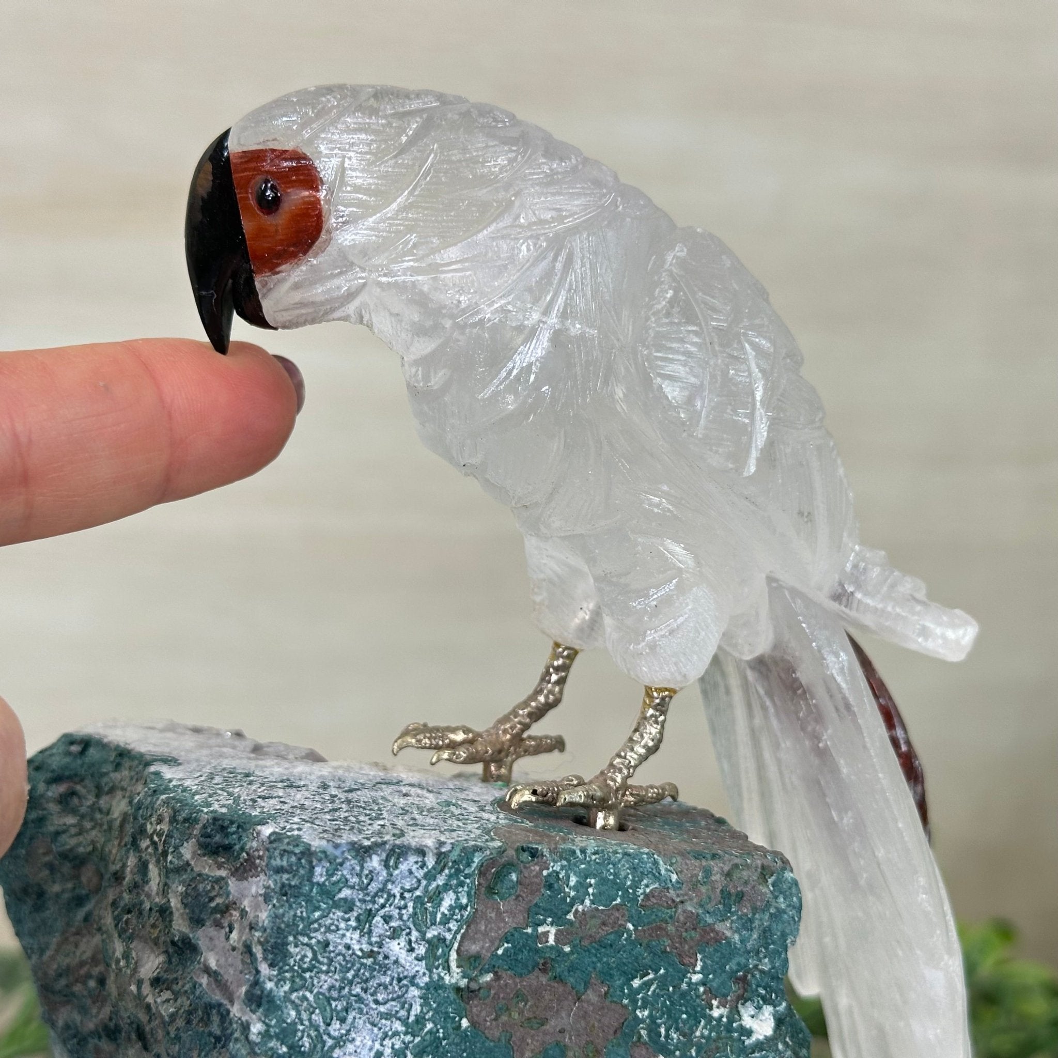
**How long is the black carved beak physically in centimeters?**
around 2.0 cm

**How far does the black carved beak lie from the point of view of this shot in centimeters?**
around 19.2 cm

